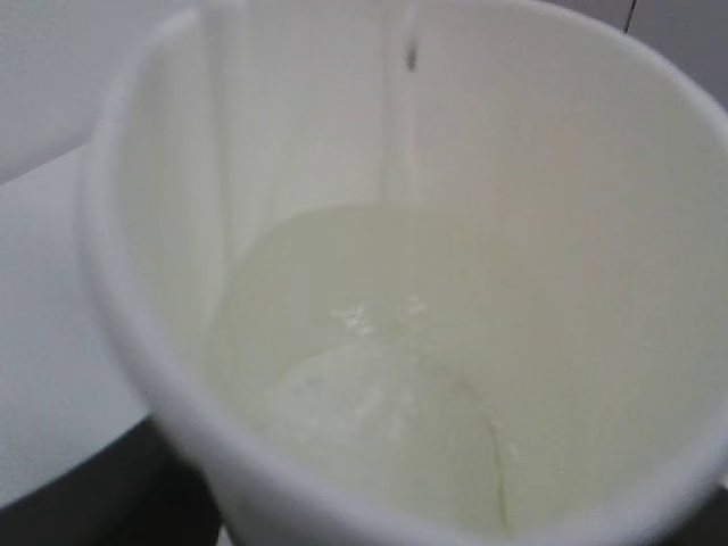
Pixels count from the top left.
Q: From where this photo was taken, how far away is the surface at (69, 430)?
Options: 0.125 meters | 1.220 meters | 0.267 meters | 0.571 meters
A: 0.267 meters
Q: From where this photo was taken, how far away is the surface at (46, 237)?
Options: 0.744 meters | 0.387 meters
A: 0.387 meters
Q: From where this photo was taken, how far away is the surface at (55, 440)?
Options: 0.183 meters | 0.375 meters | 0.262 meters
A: 0.262 meters
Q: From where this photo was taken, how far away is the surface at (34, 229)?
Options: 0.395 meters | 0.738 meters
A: 0.395 meters
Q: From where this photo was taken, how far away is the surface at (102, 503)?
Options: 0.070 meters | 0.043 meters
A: 0.070 meters
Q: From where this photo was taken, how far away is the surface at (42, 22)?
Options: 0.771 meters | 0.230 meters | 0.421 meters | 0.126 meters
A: 0.421 meters
